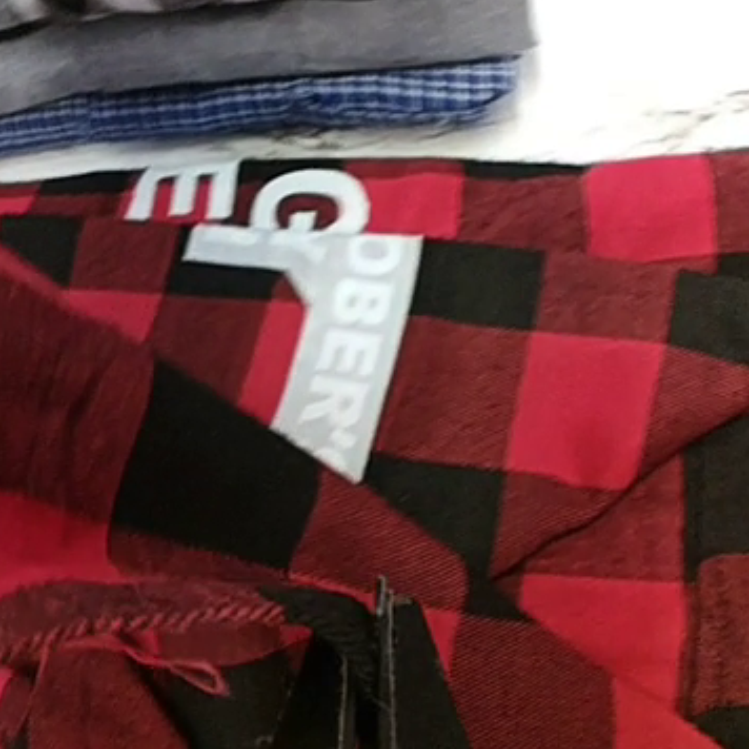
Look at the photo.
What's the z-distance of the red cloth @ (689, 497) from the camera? Approx. 16.2 centimetres.
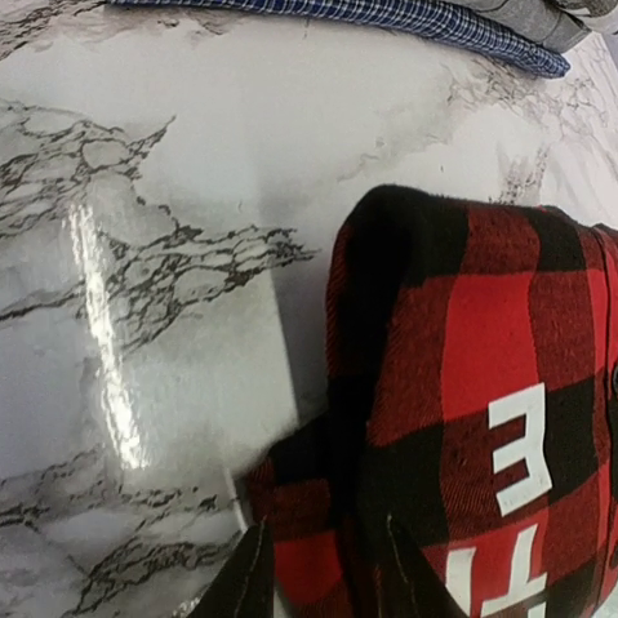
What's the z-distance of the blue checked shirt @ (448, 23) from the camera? Approx. 16.2 centimetres.
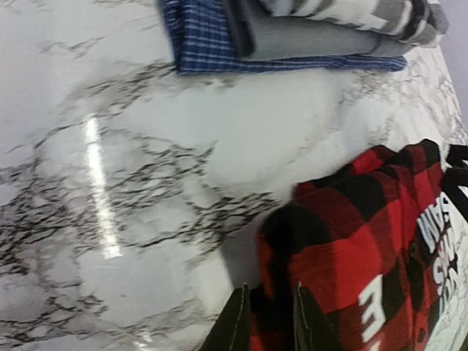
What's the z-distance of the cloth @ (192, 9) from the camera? Approx. 15.0 centimetres.
